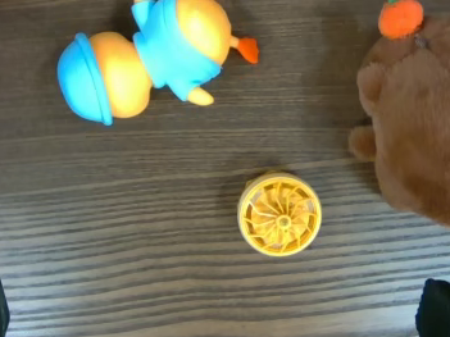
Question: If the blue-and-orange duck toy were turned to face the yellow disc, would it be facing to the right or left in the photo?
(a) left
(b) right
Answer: b

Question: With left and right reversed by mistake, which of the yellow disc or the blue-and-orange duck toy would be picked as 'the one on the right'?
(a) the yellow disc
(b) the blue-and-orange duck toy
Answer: b

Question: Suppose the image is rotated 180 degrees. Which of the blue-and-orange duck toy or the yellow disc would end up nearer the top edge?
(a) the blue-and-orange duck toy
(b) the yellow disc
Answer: b

